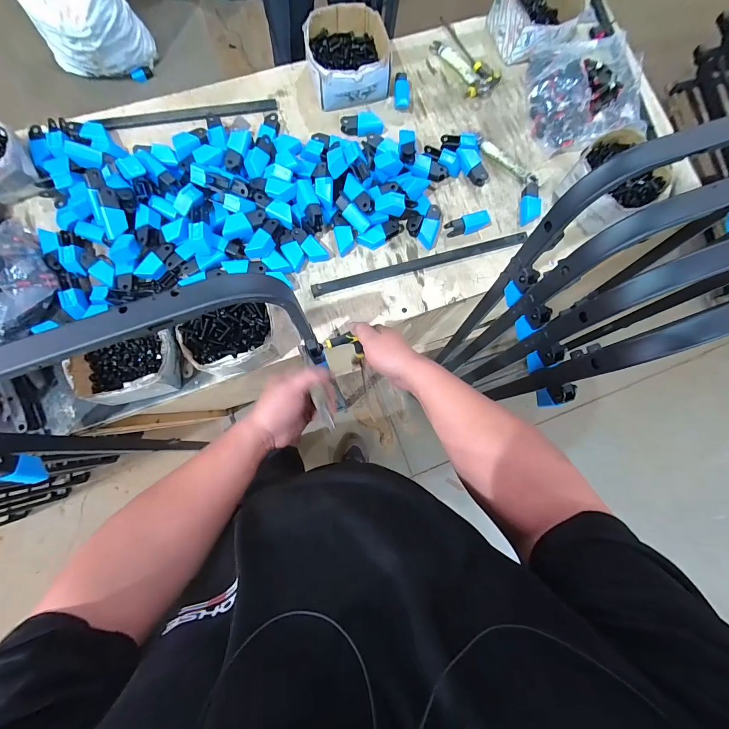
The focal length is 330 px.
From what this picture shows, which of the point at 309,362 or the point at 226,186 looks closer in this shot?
the point at 309,362

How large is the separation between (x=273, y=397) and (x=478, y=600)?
0.286 metres

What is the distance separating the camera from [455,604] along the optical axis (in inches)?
9.08

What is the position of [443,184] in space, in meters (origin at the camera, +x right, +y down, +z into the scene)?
(0.170, -0.384, 0.712)

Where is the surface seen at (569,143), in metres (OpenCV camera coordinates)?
(0.443, -0.478, 0.722)

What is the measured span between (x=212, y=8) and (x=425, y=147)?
6.227 feet

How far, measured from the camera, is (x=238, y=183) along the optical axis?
0.621 meters

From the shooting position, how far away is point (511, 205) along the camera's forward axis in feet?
2.317

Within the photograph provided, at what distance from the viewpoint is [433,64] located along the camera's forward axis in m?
0.763

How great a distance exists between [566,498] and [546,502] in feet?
0.062

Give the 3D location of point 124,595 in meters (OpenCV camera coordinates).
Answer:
(-0.206, 0.198, 0.287)

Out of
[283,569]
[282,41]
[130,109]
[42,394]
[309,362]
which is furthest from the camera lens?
[282,41]

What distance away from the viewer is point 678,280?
0.367 meters

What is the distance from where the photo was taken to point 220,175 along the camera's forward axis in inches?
24.30

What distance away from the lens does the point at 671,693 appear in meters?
0.163

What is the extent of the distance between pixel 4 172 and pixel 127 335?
0.588 m

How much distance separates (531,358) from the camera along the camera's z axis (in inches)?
22.56

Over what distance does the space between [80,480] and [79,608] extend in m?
1.360

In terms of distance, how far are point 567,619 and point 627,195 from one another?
2.504 ft

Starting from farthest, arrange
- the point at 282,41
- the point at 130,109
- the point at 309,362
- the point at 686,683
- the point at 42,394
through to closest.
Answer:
the point at 282,41, the point at 130,109, the point at 42,394, the point at 309,362, the point at 686,683

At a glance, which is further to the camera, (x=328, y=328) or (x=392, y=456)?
(x=392, y=456)

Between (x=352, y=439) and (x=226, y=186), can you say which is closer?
(x=226, y=186)

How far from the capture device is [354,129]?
2.296ft
